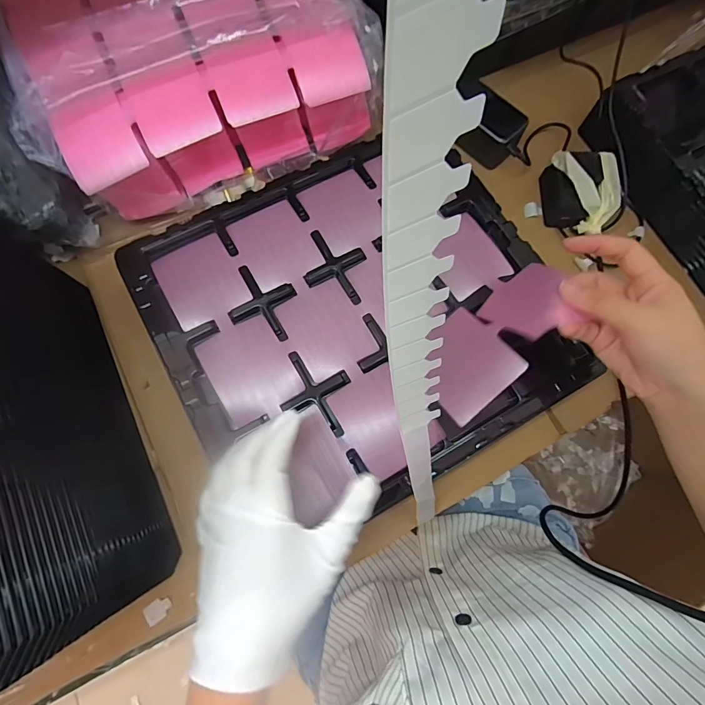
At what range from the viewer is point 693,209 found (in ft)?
1.491

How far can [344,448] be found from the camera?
13.81 inches

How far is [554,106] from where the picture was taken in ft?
1.783

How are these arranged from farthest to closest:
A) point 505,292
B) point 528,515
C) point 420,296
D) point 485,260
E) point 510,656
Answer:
point 528,515, point 485,260, point 505,292, point 510,656, point 420,296

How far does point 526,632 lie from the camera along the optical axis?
259 millimetres

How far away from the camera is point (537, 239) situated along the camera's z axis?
506 millimetres

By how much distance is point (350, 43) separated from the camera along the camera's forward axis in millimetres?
405

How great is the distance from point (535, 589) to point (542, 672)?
7.1 cm

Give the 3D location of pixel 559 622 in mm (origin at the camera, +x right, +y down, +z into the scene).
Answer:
(131, 171, 252)

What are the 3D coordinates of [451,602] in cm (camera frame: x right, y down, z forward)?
(8.2, 20.6, 33.0)

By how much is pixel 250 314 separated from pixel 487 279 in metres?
0.235

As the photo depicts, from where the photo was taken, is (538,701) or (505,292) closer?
(538,701)

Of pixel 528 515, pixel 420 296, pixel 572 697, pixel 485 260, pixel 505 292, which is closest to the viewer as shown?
pixel 420 296

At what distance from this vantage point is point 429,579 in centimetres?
37.6

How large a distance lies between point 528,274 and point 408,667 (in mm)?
320

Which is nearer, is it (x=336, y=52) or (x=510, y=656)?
(x=510, y=656)

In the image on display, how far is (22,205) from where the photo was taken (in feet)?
1.317

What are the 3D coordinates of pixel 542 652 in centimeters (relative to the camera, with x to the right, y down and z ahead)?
(11.5, 18.2, 24.2)

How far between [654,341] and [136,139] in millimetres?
486

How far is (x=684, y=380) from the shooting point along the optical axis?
28.9 centimetres

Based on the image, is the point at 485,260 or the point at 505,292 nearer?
the point at 505,292

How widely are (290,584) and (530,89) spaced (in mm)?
665

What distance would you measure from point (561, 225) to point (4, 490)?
0.578 meters
